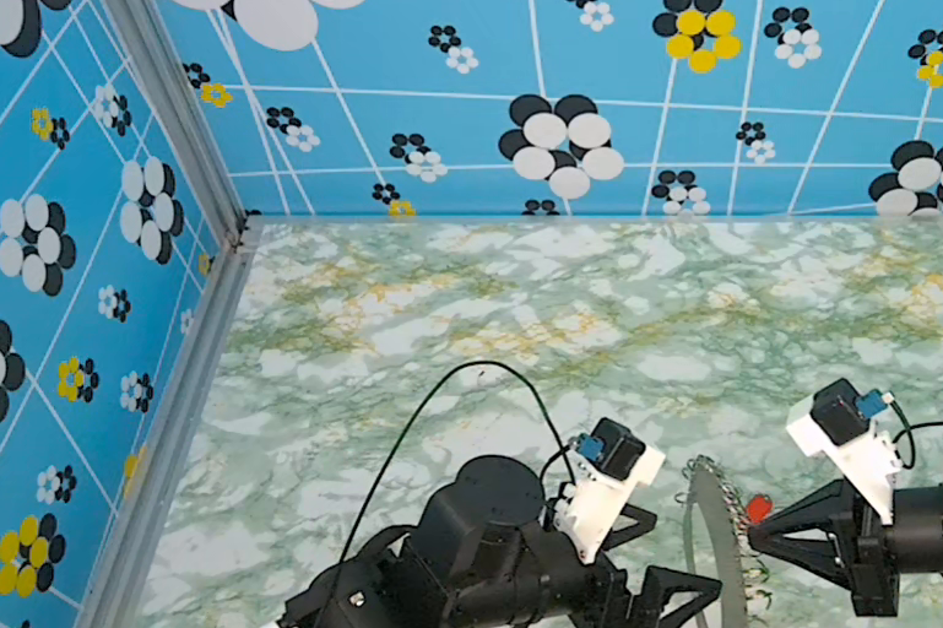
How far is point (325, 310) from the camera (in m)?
1.132
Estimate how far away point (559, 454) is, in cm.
60.8
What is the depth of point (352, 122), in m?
1.144
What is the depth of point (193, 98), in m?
1.104
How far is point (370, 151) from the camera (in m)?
1.183
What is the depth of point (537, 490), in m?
0.561
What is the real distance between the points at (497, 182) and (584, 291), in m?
0.204
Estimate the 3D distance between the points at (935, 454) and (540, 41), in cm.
65.2
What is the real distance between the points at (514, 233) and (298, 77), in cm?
33.2
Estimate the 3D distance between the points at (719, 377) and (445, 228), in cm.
42.5
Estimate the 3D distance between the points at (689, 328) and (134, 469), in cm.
67.3
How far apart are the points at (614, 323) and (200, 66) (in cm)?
58.6
